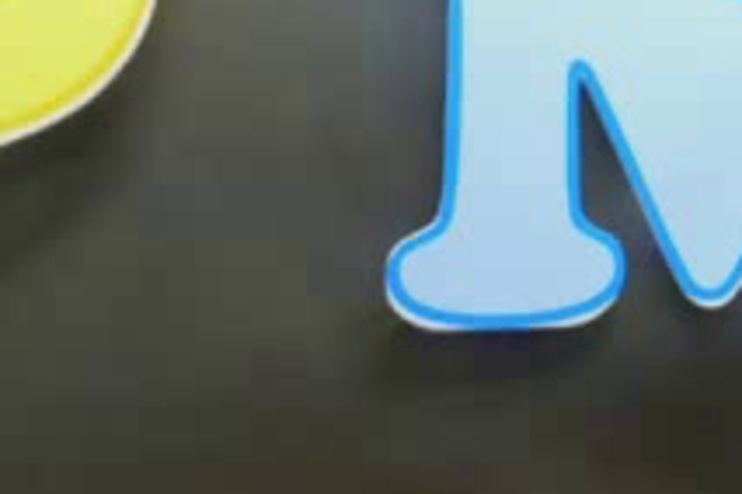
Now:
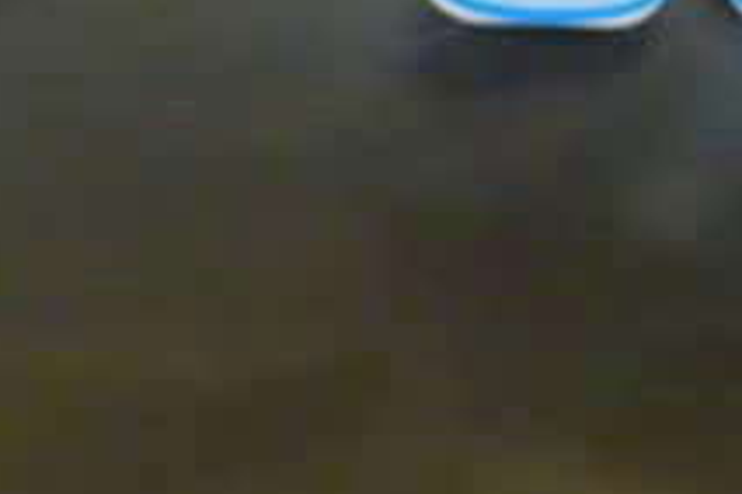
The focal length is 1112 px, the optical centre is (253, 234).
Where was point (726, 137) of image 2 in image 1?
[675, 408]
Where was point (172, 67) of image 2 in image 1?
[159, 354]
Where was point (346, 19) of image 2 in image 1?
[322, 305]
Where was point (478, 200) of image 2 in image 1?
[444, 468]
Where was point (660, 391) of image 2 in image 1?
out of view
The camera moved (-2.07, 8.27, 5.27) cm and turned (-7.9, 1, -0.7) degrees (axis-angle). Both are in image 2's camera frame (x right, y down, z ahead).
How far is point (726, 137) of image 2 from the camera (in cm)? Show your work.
In image 1: (675, 408)
Lens distortion: too large to triangulate
Depth by eye ≈ 53.2 cm
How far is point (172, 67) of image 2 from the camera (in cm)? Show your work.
In image 1: (159, 354)
Lens distortion: too large to triangulate
Depth by eye ≈ 53.5 cm
